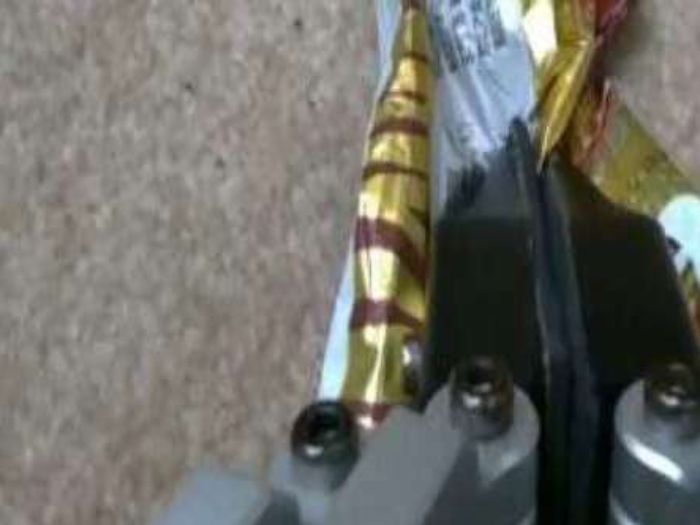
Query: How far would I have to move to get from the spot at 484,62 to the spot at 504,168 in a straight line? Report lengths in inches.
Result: 0.8
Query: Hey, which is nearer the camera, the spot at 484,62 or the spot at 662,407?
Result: spot at 662,407
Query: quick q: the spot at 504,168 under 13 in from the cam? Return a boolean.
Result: True
